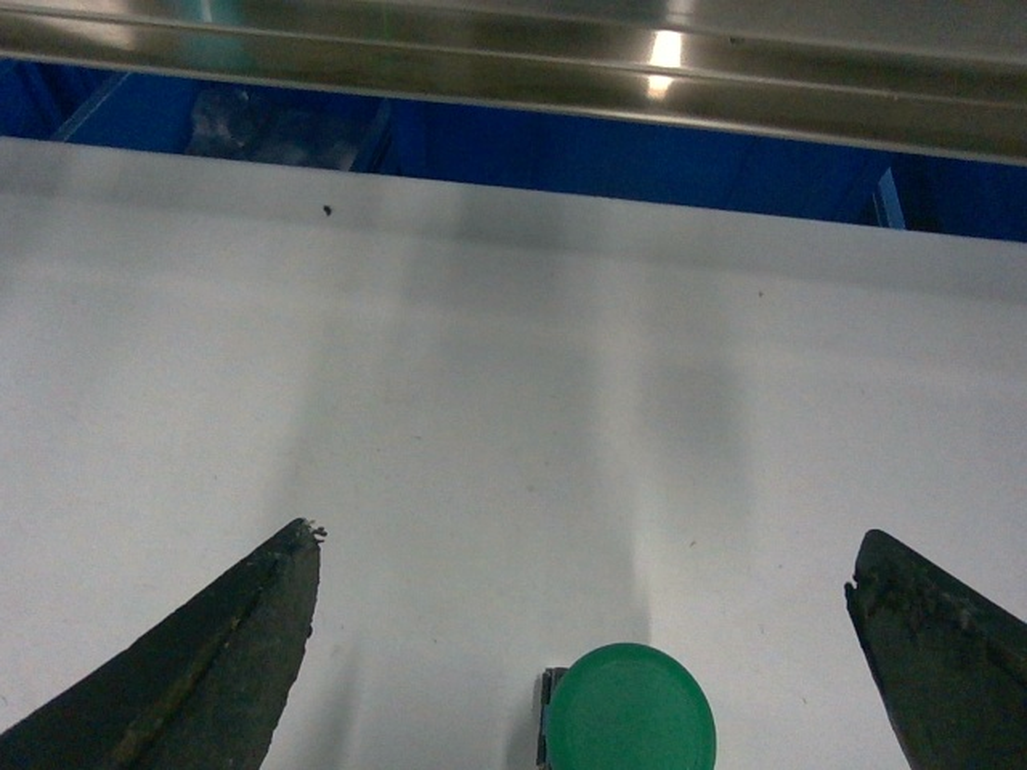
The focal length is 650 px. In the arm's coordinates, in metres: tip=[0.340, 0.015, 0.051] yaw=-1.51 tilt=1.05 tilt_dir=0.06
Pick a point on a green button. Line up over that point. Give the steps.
Green button: pixel (633, 706)
Spot straight below the gripper: (547, 658)
Gap right in the picture ≈ 0.015 m
Gap up in the picture ≈ -0.019 m
Picture right, in the arm's axes = (cos(yaw), sin(yaw)) = (cos(-1.51), sin(-1.51)) = (0.061, -0.998)
Picture up, in the arm's axes = (-sin(yaw), cos(yaw)) = (0.998, 0.061)
Move = gap right * picture right + gap up * picture up = 0.015 * (0.061, -0.998) + (-0.019) * (0.998, 0.061) = (-0.018, -0.016) m
Target = tip + move = (0.340, 0.015) + (-0.018, -0.016) = (0.322, -0.001) m
Distance to move = sqrt((-0.018)^2 + (-0.016)^2) = 0.024 m
Lined up already (within 0.02 m)? 0.024 >= 0.02, so no
